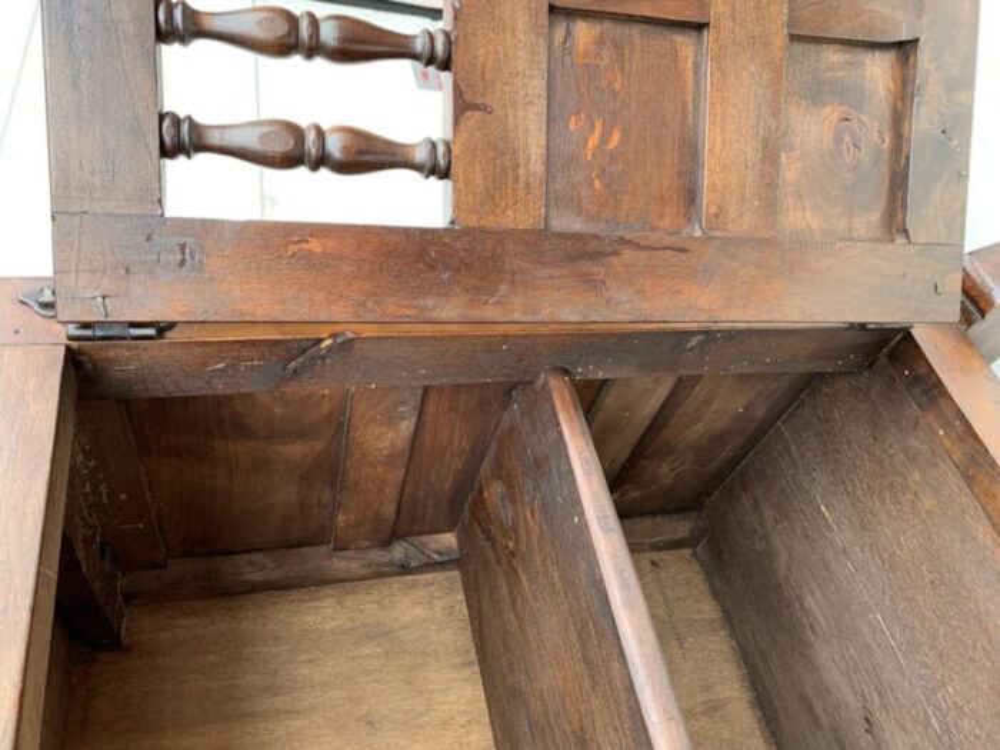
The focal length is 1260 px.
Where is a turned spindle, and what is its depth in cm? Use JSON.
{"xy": [300, 146], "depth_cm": 65.5}
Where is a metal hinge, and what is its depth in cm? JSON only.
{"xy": [93, 329], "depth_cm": 64.5}
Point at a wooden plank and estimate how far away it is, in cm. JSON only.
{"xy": [490, 279], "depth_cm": 69.0}
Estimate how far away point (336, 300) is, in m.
0.665
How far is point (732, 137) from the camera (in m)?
0.729
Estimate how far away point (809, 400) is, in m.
0.913
